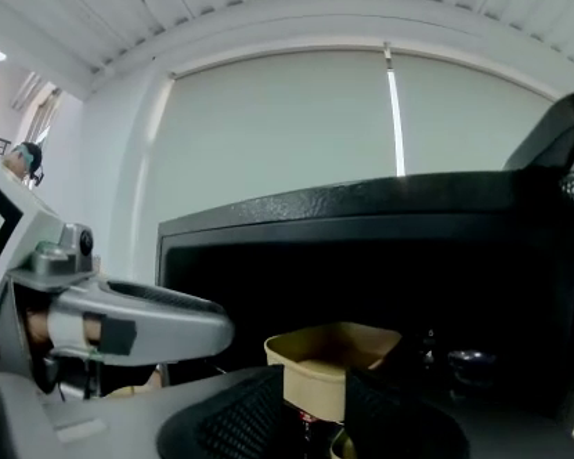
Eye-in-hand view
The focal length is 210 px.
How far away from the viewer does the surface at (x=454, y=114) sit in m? 1.040 metres
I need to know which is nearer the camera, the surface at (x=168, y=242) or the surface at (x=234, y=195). the surface at (x=168, y=242)
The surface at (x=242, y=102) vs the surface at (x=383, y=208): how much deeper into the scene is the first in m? 1.266 metres
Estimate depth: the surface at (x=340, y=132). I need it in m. 1.170 metres
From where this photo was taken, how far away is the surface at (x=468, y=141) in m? 0.993 metres
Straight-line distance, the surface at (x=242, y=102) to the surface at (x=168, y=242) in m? 1.446 metres
